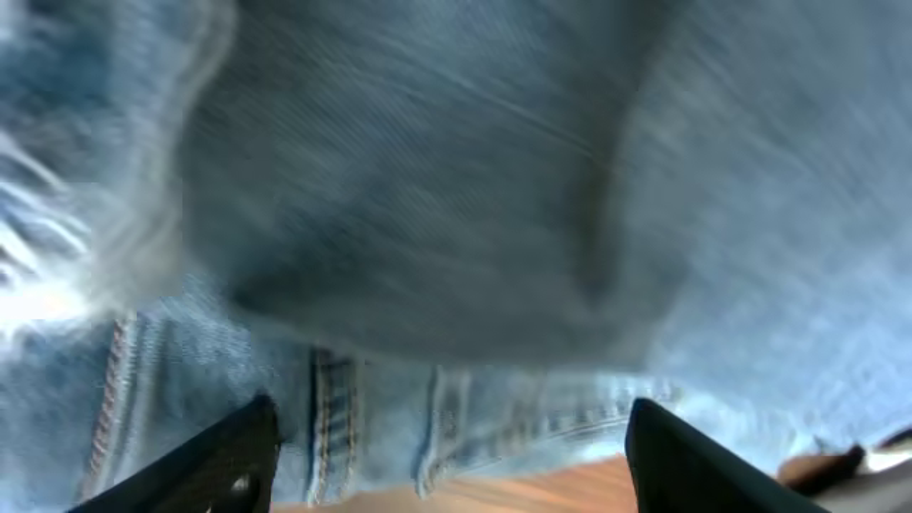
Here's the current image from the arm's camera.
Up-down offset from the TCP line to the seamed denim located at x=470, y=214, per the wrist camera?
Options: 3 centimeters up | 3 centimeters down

3 centimeters up

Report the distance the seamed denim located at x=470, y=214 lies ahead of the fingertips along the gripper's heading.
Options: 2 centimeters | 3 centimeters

3 centimeters

